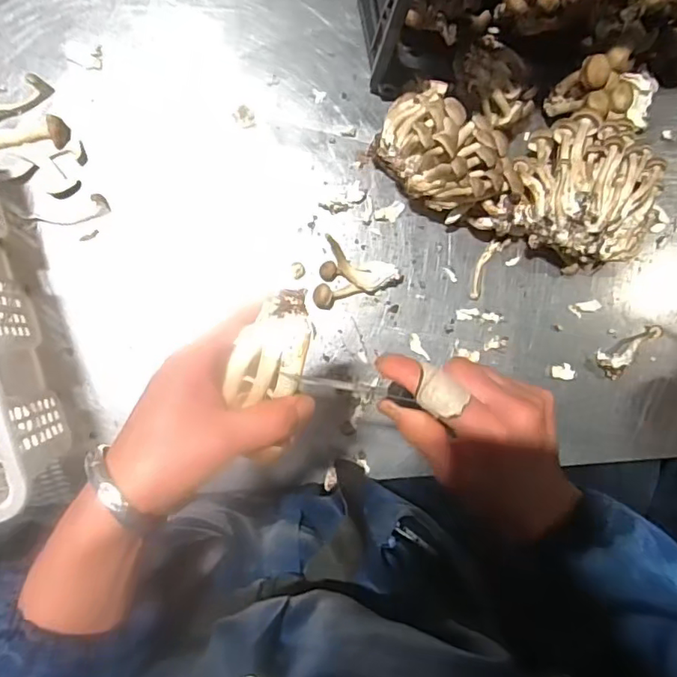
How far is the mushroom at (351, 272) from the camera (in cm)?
61.3
